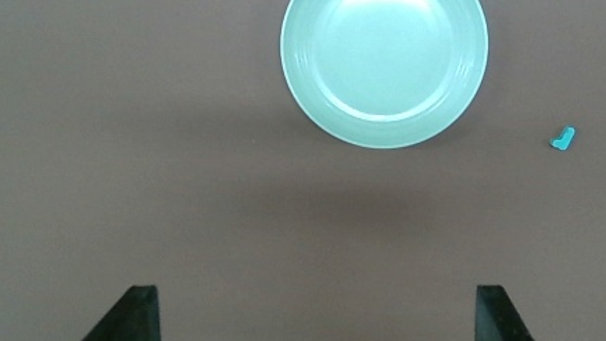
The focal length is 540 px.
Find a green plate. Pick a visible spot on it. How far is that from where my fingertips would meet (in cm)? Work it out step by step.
Where the fingertips would meet: pixel (318, 296), depth ≈ 16.4 cm
Green plate: pixel (383, 35), depth ≈ 52.9 cm
Ahead = object depth - fingertip depth = 52.9 - 16.4 = 36.5 cm
Right of the fingertips ≈ 4.1 cm
Down from the fingertips ≈ -11.9 cm
Straight-line distance = √(ahead² + right² + down²) = √(36.5² + 4.1² + (-11.9)²) = 38.6 cm
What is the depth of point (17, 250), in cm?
56.6
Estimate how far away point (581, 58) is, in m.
0.538
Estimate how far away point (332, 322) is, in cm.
57.6
